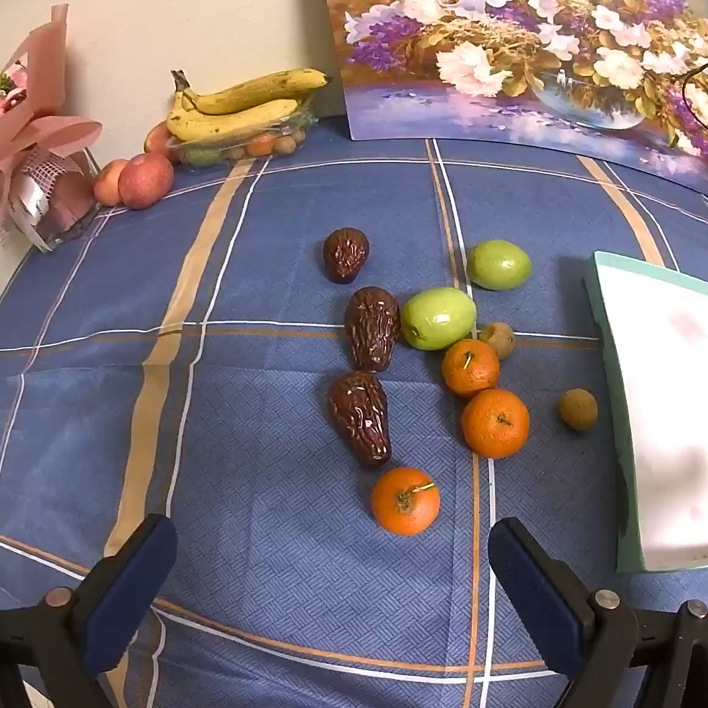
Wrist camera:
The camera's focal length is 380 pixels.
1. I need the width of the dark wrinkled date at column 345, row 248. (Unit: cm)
3.4 cm
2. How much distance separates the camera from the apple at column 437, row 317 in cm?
21.4 cm
